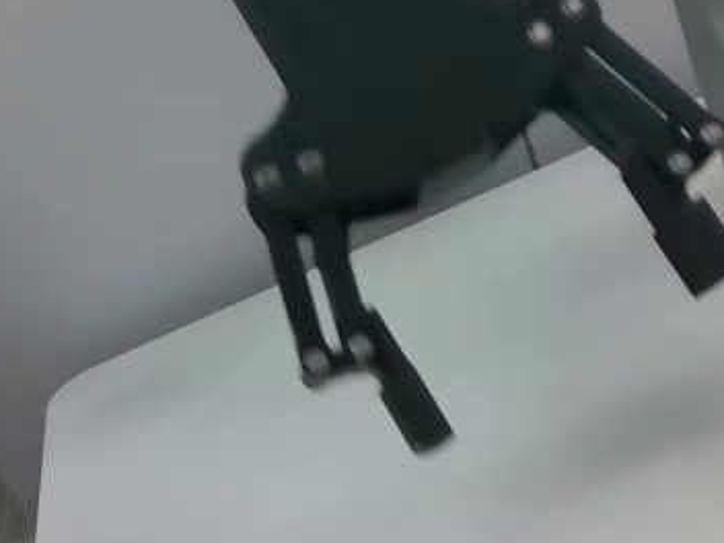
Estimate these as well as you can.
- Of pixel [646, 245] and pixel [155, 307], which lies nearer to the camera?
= pixel [646, 245]
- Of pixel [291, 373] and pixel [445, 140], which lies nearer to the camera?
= pixel [445, 140]
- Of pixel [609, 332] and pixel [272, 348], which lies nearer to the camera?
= pixel [609, 332]
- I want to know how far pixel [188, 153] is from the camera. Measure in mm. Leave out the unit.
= 750
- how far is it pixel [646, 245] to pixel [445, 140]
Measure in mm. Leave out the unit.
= 332
